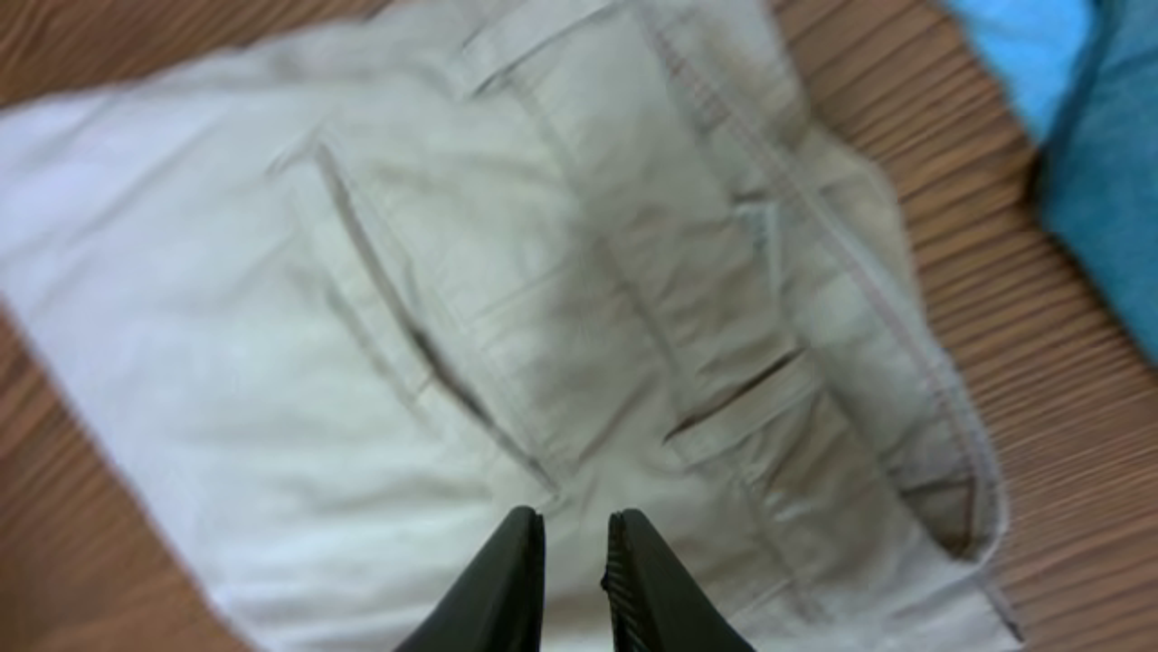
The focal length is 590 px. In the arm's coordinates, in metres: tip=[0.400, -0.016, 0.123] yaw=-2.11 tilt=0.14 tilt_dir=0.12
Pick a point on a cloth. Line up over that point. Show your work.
Cloth: pixel (456, 263)
Going straight down, the gripper lands at: (603, 323)
Offset right in the picture ≈ -0.050 m
Offset up in the picture ≈ 0.020 m
Picture right, in the arm's axes = (cos(yaw), sin(yaw)) = (cos(-2.11), sin(-2.11)) = (-0.513, -0.858)
Picture up, in the arm's axes = (-sin(yaw), cos(yaw)) = (0.858, -0.513)
Move = offset right · picture right + offset up · picture up = -0.050 · (-0.513, -0.858) + 0.020 · (0.858, -0.513) = (0.043, 0.033) m
Target = tip + move = (0.400, -0.016) + (0.043, 0.033) = (0.443, 0.017) m
Length of the move = √(0.043² + 0.033²) = 0.054 m
Lined up already (within 0.02 m)? 0.054 ≥ 0.02, so no
